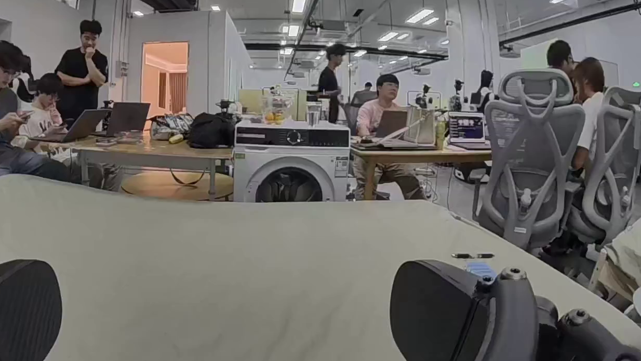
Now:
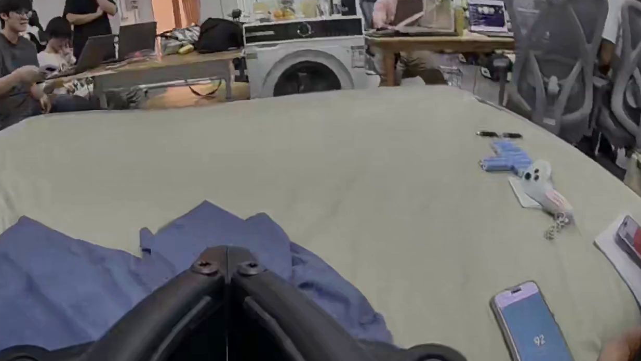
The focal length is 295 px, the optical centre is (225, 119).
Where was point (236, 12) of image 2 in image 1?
[225, 102]
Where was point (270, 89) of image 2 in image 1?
[254, 189]
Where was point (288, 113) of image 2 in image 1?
[274, 223]
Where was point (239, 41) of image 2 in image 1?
[229, 140]
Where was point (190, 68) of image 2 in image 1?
[178, 160]
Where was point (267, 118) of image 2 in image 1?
[254, 227]
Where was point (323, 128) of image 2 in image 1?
[309, 245]
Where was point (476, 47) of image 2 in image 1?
[454, 158]
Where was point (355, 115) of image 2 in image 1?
[338, 232]
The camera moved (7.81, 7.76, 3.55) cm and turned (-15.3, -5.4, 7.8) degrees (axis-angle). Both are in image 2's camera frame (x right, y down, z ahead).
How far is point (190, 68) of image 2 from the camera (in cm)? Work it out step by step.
Match in image 1: (178, 160)
Lens distortion: small
Corrected for the turn = (178, 160) rotated by (15.3, 5.4, -7.8) degrees = (207, 85)
Shift in x = 207 - 190 = 17 px
Pixels from centre = 207 - 225 = -18 px
Depth = (focal length × move right - pixels from centre × move ahead) / shift = (295 × 7.81 - (-18) × 3.55) / 17 = (2303.95 - (-63.9)) / 17 = 2367.85 / 17 = 139.3 cm
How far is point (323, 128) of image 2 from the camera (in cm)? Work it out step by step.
Match in image 1: (309, 245)
Lens distortion: too large to triangulate
Depth by eye ≈ 73.2 cm
